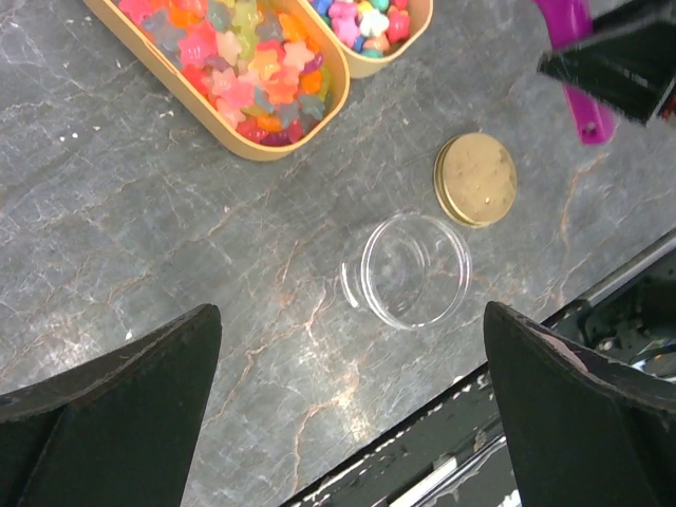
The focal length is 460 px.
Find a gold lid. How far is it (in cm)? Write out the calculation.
Position in the image: (474, 163)
Endpoints: (470, 134), (481, 226)
Span in the image = sqrt((481 - 470)^2 + (226 - 134)^2) = 93 px
Physical span: about 8.1 cm
Distance from the camera = focal length * physical span / span in the image = 460 * 8.1 / 93 = 40.1 cm
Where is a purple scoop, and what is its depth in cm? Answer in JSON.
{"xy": [570, 32], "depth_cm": 28.6}
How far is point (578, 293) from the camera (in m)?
0.46
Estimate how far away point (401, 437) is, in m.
0.37
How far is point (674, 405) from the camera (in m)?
0.07
